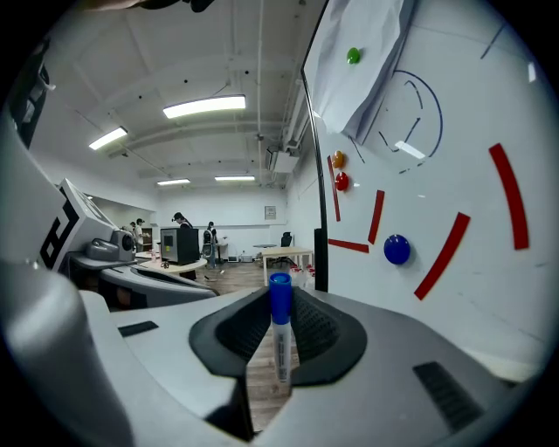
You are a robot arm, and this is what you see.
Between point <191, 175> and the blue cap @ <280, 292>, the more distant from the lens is point <191, 175>.
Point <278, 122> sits 2.34m from the camera.
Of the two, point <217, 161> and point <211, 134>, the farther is point <217, 161>.
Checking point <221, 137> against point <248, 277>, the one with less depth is point <221, 137>.
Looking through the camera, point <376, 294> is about 0.13m away.
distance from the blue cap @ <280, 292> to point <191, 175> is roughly 4.99m
